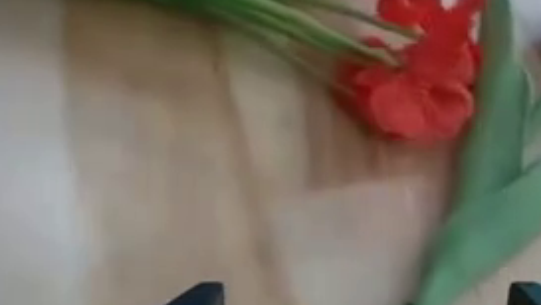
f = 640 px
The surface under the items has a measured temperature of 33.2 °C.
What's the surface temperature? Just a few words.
33.2 °C
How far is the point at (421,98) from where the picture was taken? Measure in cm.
approx. 16.7 cm
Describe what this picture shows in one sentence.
A blurry wrist-camera view of red flowers with green stems and leaves on a light wood-toned surface, with dark gripper tips at the bottom edge.
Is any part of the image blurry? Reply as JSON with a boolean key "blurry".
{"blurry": true}
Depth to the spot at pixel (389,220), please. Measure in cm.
approx. 15.6 cm
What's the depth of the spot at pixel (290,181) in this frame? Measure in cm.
approx. 16.1 cm
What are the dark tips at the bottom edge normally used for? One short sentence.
They're gripper fingertips, used for grasping and holding objects.
